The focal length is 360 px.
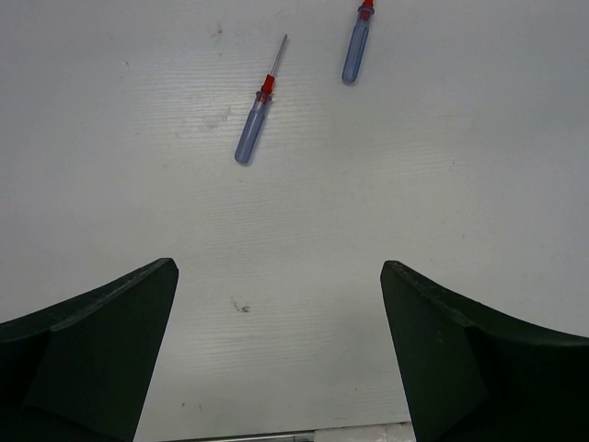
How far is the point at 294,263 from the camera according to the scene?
36.1 cm

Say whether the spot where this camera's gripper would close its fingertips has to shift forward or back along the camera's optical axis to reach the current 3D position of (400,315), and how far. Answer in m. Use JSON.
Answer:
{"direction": "back", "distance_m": 0.025}

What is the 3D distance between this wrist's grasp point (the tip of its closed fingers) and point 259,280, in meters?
0.218

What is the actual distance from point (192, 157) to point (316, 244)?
0.148 m

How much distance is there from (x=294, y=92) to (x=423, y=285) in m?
0.282

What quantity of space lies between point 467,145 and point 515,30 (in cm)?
11.8

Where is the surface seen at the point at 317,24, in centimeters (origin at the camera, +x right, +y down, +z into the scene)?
(2.6, -19.3, 34.2)

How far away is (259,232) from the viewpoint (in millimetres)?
359

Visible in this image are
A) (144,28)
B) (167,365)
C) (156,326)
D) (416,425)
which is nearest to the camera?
(416,425)

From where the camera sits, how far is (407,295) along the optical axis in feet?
0.385

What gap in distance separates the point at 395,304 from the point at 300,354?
0.261 m

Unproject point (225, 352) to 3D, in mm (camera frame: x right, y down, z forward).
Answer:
(-68, 129, 369)

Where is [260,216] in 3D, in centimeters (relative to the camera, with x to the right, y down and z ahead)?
(-3.0, -1.0, 35.7)

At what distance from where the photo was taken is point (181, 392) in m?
0.373

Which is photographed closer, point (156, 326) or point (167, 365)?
point (156, 326)

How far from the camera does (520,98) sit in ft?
1.140

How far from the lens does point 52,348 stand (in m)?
0.074

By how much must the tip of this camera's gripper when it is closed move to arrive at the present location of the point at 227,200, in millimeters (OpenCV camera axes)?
(-57, -43, 206)

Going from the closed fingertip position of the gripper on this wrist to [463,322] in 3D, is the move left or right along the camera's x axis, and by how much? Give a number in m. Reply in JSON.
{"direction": "right", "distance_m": 0.045}

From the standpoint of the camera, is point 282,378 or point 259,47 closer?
point 259,47

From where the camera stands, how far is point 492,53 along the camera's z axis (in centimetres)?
34.4

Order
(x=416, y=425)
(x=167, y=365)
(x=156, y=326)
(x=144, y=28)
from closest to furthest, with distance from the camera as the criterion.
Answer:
(x=416, y=425), (x=156, y=326), (x=144, y=28), (x=167, y=365)

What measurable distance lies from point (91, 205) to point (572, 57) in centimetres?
49.3

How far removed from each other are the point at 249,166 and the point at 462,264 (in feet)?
0.770

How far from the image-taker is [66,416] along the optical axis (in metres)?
0.079

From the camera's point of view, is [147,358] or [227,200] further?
[227,200]

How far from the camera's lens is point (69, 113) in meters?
0.349
